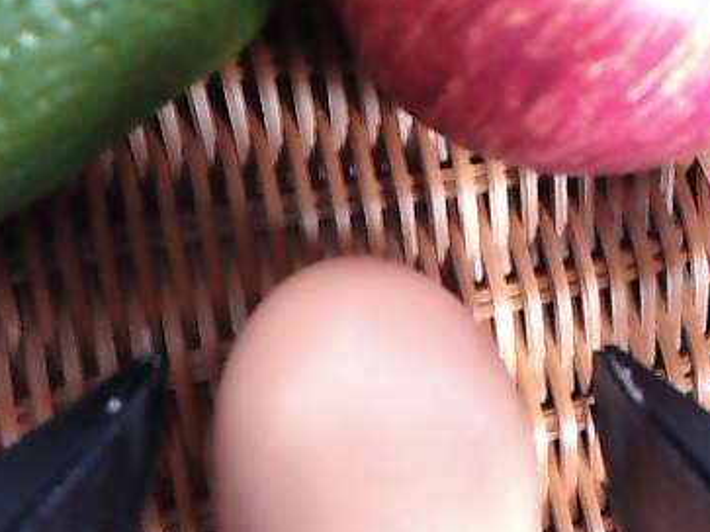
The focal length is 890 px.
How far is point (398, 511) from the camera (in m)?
0.109
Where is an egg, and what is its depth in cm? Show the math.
Pixel: (378, 491)
Edge pixels: (214, 445), (534, 445)
Size in pixels = 534 − 214 = 320 px
True size ≈ 4.3 cm
Distance from the camera = focal length × true size ÷ size in pixels = 890 × 4.3 ÷ 320 = 12.0 cm
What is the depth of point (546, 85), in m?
0.088
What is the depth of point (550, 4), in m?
0.082
